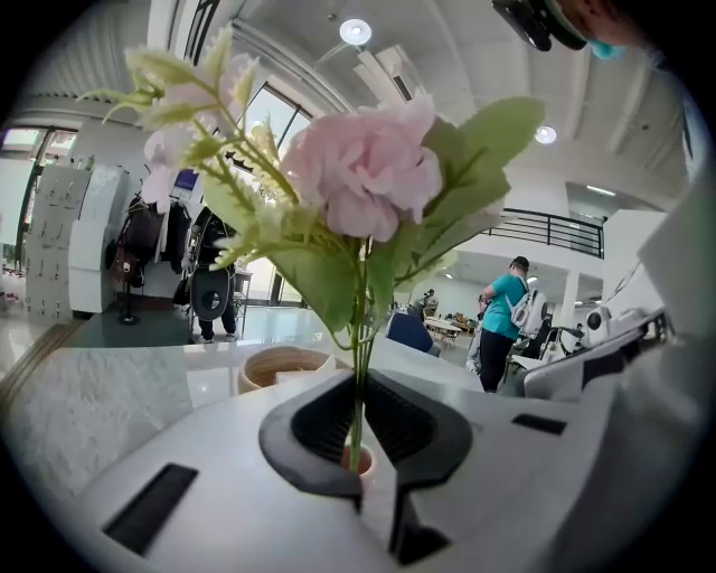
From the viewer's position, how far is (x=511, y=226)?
3.412 metres

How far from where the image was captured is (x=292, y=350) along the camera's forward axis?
13.37 inches

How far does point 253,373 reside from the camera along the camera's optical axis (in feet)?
0.869

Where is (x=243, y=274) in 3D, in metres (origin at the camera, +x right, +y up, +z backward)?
(-1.537, 0.142, -2.016)

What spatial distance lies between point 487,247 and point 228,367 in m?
5.141

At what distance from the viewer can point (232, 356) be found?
15.29 inches

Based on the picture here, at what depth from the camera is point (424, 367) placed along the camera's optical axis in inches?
24.44

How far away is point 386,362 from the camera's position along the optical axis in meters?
0.621

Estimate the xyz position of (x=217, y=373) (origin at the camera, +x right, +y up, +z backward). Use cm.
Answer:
(-32.8, -20.6, -30.1)

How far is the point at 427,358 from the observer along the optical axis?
721 mm

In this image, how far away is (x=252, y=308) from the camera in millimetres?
3113

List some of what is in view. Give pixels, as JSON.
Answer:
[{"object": "stems", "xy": [359, 368]}, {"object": "vase", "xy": [359, 461]}]
